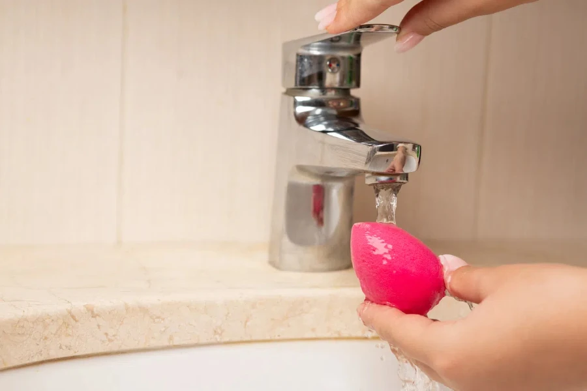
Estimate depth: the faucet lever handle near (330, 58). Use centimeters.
60.8 cm.
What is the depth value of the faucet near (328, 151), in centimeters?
60.1 cm.
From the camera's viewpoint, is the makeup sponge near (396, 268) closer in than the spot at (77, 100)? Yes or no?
Yes.
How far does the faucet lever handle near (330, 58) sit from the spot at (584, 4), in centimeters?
25.0 cm.
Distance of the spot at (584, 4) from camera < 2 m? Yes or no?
Yes.
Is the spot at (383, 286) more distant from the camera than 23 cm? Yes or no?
Yes.
